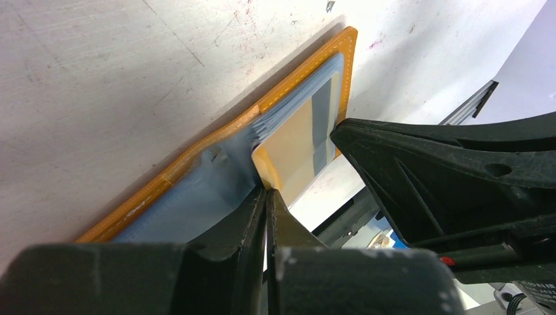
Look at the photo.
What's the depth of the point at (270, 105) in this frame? 12.1 centimeters
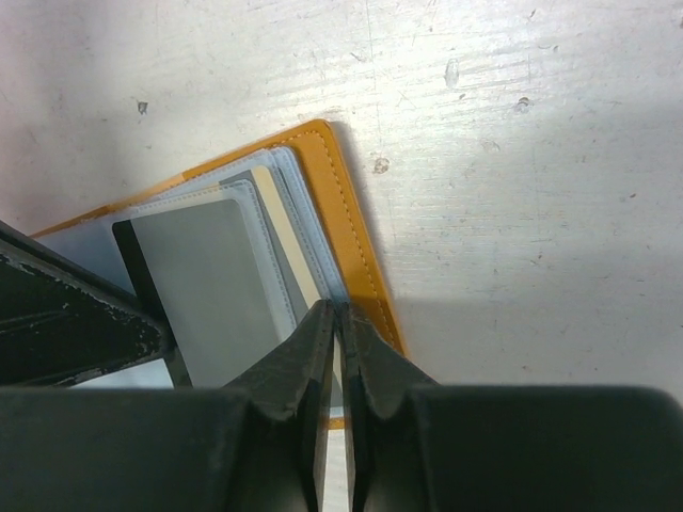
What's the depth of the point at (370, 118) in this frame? 14.0 centimeters
